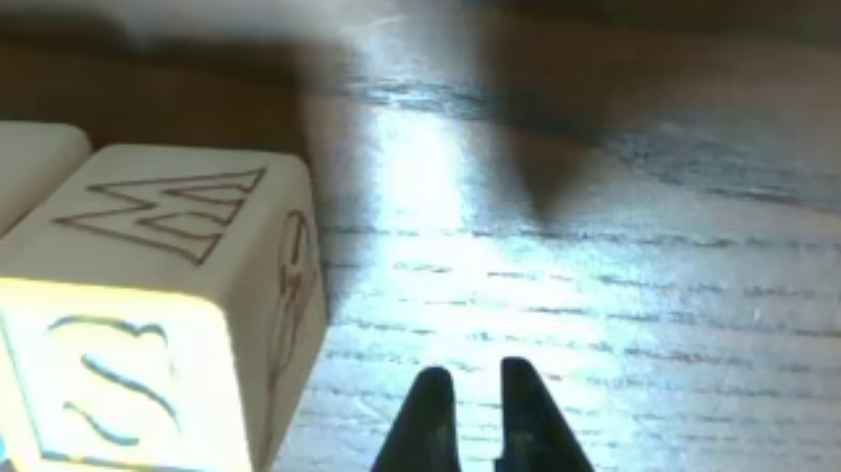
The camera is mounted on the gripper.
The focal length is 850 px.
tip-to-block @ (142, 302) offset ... Left 3.1 cm, then up 2.0 cm, then back 0.2 cm
